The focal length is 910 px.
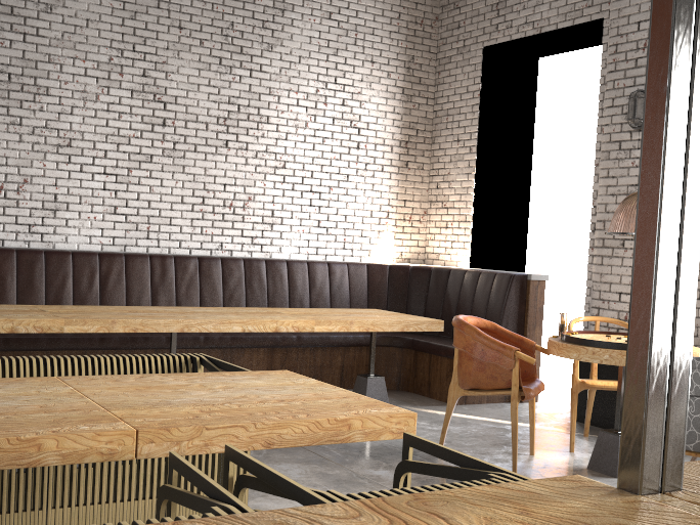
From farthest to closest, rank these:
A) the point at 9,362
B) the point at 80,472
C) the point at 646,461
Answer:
the point at 9,362 → the point at 80,472 → the point at 646,461

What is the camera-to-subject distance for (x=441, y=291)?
866 cm

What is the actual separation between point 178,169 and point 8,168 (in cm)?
148

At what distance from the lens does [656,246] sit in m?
1.14

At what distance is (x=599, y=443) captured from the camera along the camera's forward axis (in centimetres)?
564

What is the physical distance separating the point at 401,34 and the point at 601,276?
370 cm

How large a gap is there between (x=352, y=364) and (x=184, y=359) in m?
3.78

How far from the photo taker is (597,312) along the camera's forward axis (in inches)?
283

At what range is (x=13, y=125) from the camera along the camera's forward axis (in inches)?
298

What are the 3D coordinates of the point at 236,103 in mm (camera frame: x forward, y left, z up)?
(8579, 1066, 1493)

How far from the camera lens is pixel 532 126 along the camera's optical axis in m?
9.47

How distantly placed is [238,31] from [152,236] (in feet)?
6.90

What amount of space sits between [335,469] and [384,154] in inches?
188

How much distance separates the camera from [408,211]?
965 centimetres

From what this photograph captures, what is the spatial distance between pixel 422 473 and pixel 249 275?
18.1ft

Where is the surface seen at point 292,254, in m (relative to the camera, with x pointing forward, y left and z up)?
(8.96, 0.57, 0.08)

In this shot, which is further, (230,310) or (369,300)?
(369,300)

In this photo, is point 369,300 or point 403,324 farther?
point 369,300

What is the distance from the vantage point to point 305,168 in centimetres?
899

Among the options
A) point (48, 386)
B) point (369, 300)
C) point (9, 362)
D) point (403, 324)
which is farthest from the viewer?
point (369, 300)

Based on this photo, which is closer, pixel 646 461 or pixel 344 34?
pixel 646 461

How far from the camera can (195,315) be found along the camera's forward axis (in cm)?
641

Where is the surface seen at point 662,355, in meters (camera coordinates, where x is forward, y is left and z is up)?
(1.15, -0.40, -0.12)
